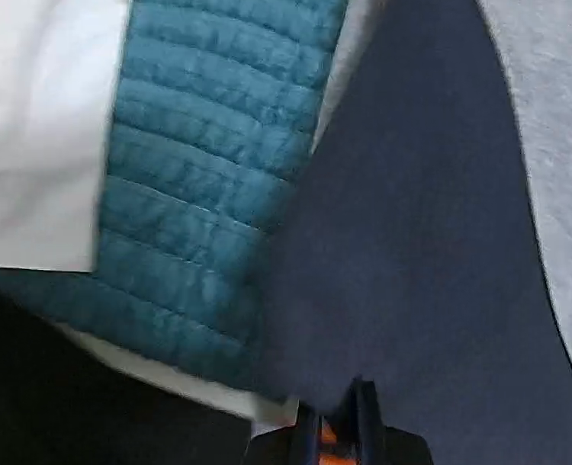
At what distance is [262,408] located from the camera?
13.6 centimetres

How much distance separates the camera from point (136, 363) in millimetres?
141

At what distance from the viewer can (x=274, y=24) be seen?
16.6 cm

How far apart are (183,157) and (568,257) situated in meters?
0.133

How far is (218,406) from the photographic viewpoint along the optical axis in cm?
13.8

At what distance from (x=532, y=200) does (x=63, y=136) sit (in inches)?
6.41

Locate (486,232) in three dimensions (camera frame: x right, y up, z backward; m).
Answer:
(0.062, 0.001, -0.137)

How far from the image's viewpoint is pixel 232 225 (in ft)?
0.486

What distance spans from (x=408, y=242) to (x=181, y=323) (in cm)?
7.4

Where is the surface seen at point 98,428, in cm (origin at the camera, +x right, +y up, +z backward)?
(-6.2, -6.1, -13.3)

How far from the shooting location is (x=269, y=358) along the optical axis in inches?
5.03

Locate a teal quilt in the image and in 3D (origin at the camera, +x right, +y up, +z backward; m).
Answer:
(215, 109), at (-0.025, 0.042, -0.156)

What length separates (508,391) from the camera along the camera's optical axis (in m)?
0.128

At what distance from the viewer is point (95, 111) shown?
0.154 m

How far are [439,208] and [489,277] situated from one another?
27 millimetres
